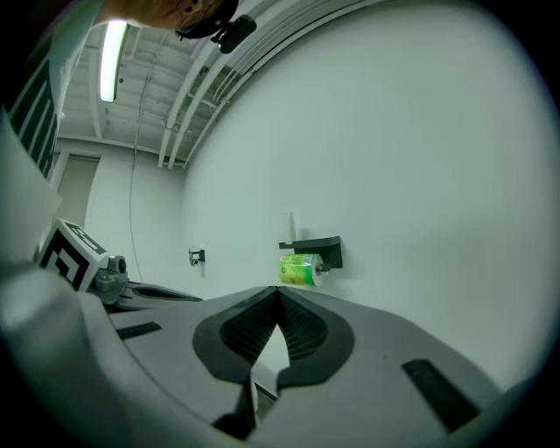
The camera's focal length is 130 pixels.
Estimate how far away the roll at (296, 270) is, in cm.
34.3
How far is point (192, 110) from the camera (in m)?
1.022
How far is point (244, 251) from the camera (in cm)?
66.5
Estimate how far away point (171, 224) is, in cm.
172.5
